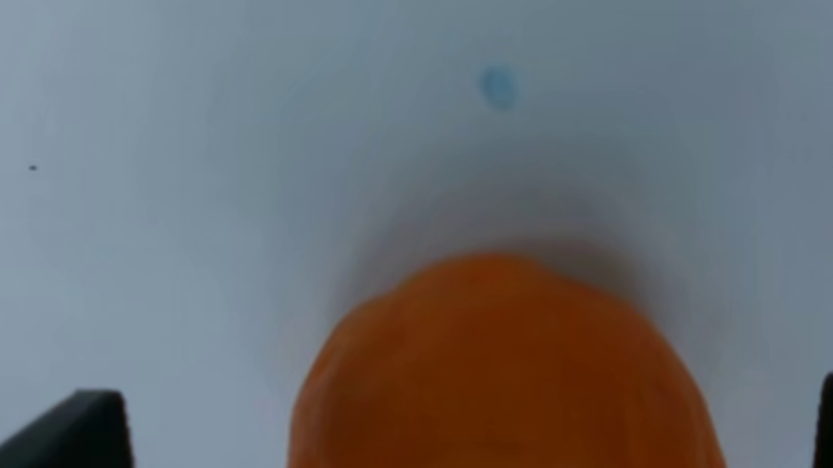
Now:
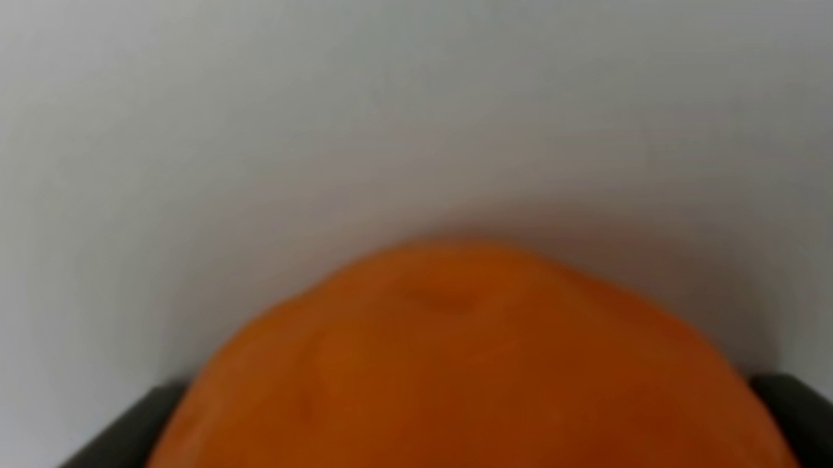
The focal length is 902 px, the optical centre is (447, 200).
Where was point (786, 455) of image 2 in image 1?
on the gripper
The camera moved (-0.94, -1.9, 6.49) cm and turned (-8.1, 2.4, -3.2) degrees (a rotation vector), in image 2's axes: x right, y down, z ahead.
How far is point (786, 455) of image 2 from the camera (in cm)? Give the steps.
Match in image 1: it moves with the camera, so can't triangulate
Estimated depth ≈ 10.1 cm
